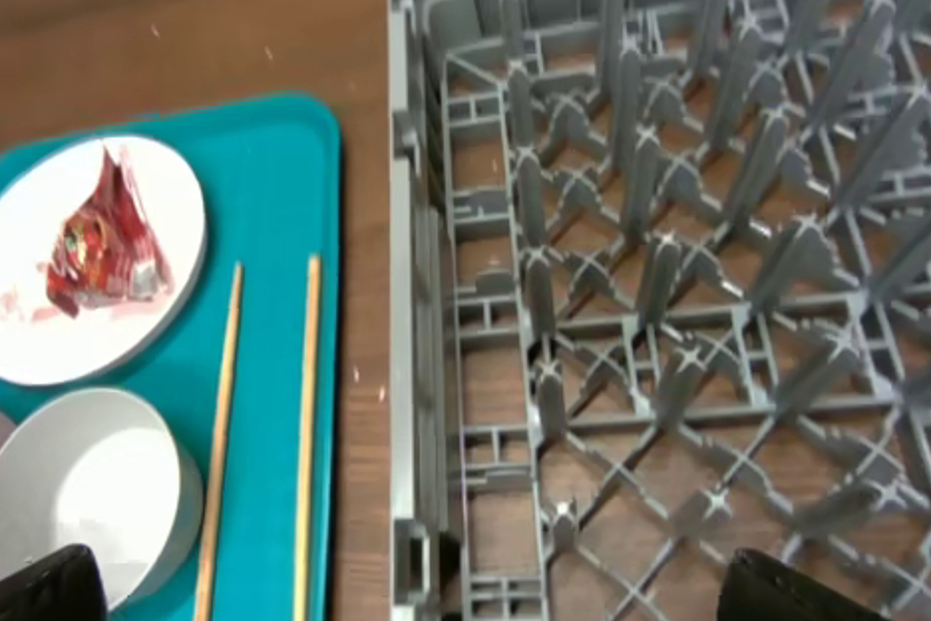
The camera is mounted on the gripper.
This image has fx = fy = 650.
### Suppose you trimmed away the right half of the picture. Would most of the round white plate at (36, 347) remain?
yes

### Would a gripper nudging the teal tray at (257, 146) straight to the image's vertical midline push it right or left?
right

